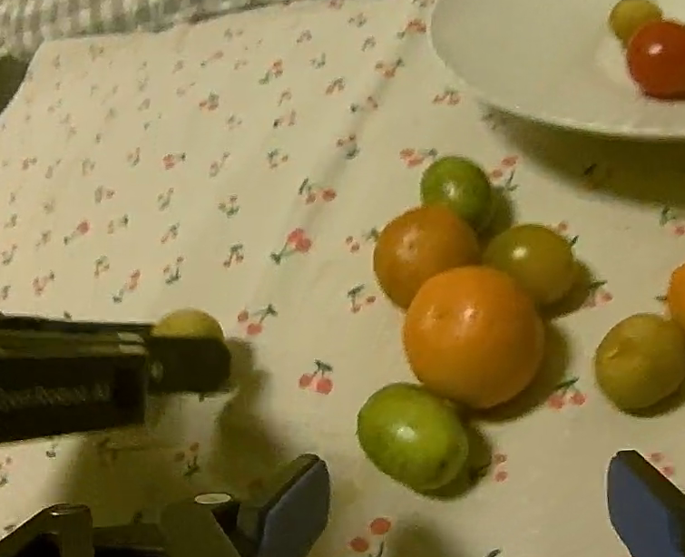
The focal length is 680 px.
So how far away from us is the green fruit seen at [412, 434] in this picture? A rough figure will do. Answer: 18 centimeters
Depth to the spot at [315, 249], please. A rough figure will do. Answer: 28 centimeters
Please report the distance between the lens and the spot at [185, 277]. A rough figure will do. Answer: 30 centimeters
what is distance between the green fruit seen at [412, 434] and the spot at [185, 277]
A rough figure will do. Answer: 15 centimeters
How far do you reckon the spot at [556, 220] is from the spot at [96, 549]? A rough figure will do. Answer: 21 centimeters
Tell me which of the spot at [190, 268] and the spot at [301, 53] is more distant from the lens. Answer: The spot at [301, 53]
